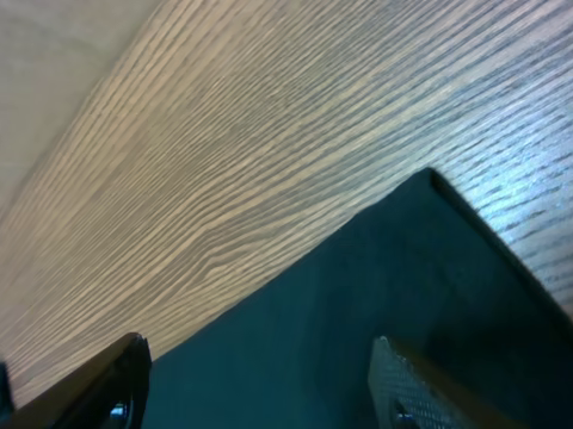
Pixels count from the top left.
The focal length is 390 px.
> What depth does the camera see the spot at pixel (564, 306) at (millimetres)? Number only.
123
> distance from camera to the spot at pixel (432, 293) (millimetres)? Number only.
145
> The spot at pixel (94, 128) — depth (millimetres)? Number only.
277
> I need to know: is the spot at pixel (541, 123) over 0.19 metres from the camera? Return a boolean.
false
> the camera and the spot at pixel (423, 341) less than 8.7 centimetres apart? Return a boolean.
false
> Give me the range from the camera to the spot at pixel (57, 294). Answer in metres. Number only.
0.294
